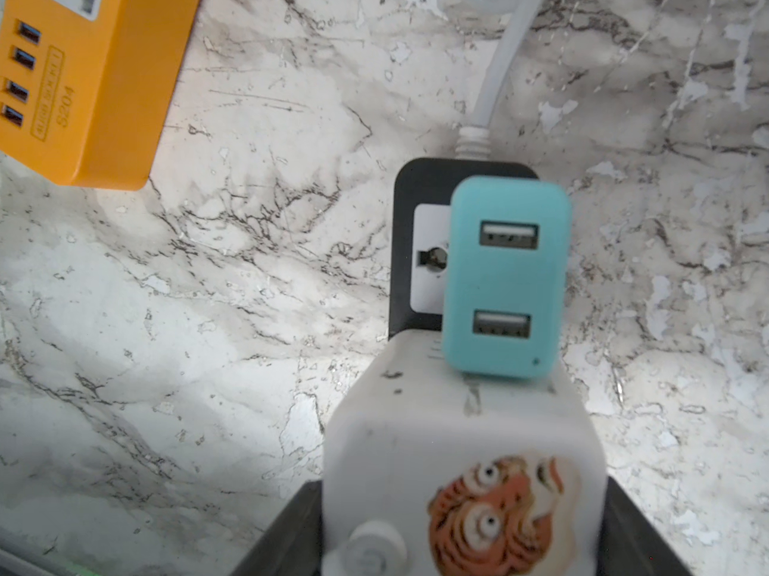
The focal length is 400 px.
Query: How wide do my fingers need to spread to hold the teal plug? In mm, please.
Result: approximately 25mm
